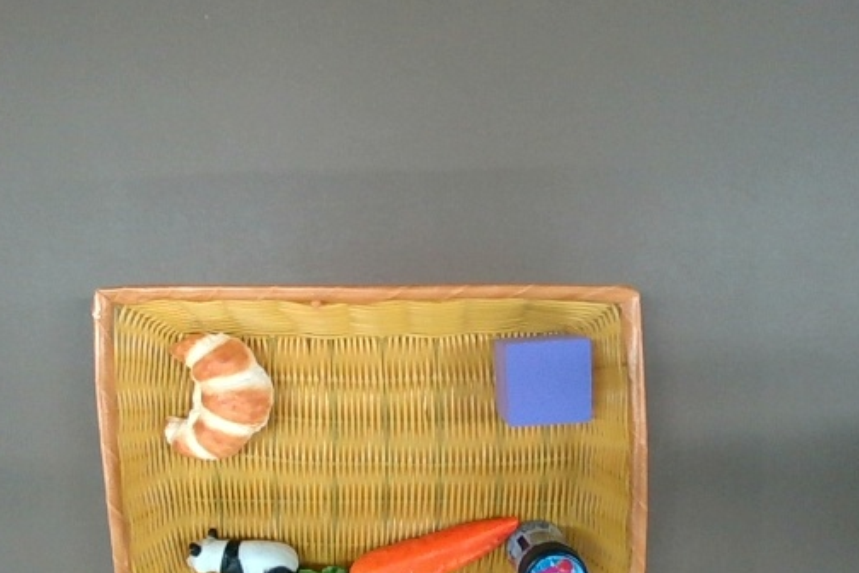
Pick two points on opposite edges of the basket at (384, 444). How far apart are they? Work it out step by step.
Physical size: about 39.6 cm
Edge pixels: (105, 477), (645, 474)
Size in pixels = sqrt((645 - 105)^2 + (477 - 474)^2) = 540 px
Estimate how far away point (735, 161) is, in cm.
51.8
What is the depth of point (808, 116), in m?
0.51
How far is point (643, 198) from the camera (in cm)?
52.3
